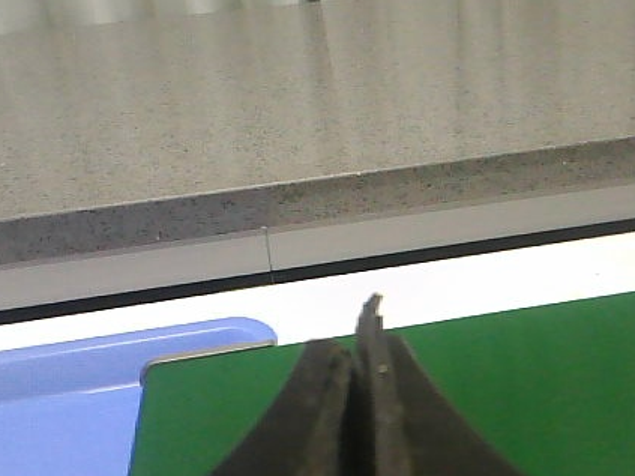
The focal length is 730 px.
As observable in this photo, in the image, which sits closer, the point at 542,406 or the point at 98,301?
the point at 542,406

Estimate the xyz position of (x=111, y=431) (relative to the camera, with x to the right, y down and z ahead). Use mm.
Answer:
(-133, 126, 492)

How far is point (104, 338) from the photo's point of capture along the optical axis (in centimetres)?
53.1

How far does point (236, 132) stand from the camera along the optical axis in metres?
0.69

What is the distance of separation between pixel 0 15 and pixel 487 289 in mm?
872

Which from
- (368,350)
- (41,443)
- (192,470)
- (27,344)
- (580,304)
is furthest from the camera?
(27,344)

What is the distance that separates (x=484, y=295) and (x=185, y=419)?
27.3cm

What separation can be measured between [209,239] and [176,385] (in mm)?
194

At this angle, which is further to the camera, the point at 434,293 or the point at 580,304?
the point at 434,293

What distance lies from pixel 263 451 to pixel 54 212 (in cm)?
53.1

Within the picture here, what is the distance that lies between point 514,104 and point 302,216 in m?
0.23

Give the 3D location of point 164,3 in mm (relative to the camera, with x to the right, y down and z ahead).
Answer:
(-235, -361, 1141)

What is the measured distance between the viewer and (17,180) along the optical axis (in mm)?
635

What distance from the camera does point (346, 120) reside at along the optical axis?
0.68 m

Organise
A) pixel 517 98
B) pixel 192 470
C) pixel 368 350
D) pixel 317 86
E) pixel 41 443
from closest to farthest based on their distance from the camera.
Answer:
pixel 368 350 < pixel 192 470 < pixel 41 443 < pixel 517 98 < pixel 317 86

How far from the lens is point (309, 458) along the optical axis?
0.268ft

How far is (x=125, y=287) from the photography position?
618mm

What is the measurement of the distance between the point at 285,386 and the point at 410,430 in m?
0.02

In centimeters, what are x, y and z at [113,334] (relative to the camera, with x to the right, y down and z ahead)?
(-14.4, 6.8, 53.4)

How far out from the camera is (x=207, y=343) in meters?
0.53

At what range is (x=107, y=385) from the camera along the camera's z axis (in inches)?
20.76

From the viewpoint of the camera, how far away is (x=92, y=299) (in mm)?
621
